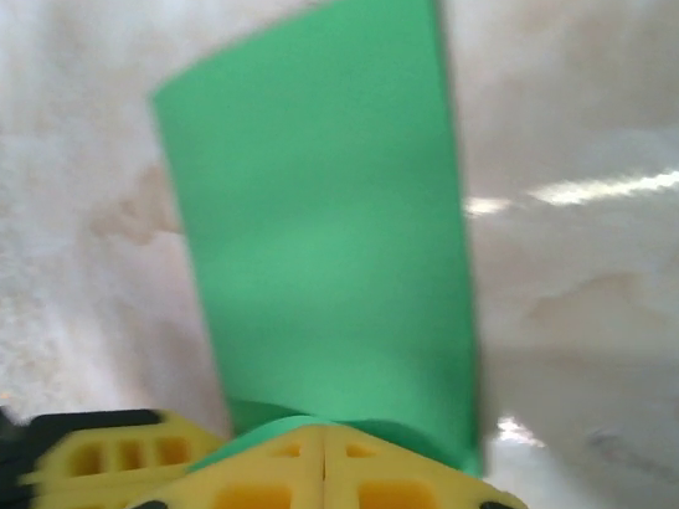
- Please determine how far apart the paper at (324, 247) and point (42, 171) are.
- 20.5 centimetres.
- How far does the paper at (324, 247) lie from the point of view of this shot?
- 11.9 centimetres.
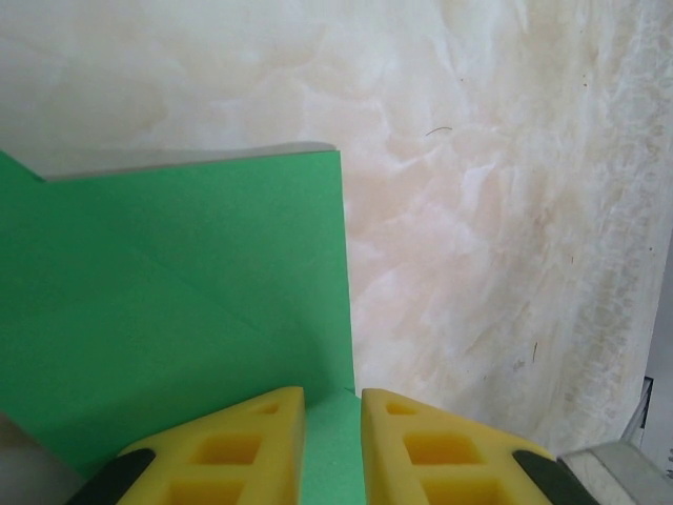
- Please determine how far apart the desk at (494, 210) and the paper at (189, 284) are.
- 11.8 centimetres.
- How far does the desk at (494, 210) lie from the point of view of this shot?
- 15.0 centimetres.
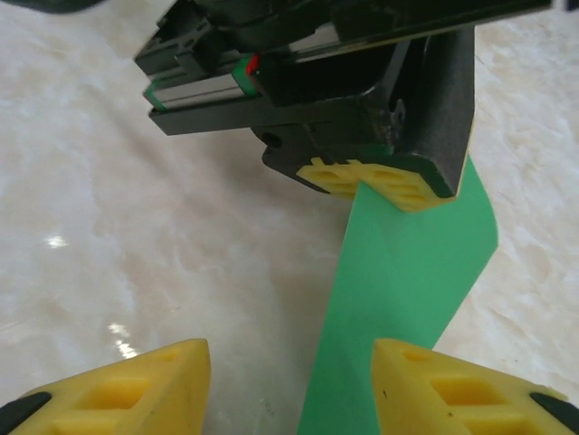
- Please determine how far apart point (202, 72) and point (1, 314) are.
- 10.6 centimetres.
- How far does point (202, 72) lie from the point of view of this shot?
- 8.4 centimetres.
